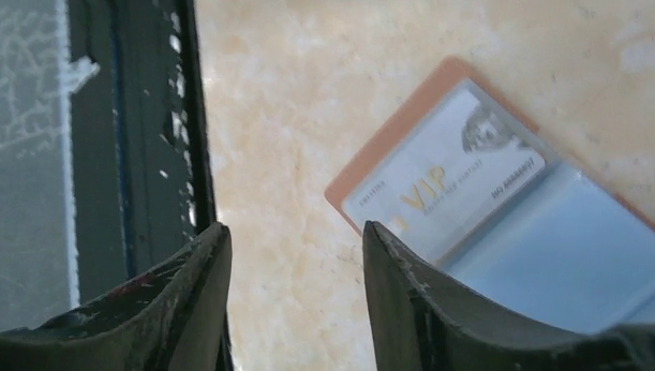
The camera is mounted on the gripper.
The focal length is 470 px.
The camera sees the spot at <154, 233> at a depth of 12.8 inches.
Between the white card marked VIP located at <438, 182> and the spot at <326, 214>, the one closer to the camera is the white card marked VIP located at <438, 182>.
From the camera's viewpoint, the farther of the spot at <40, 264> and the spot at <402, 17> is the spot at <40, 264>.
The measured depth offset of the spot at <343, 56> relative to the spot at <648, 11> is 2.5 inches.
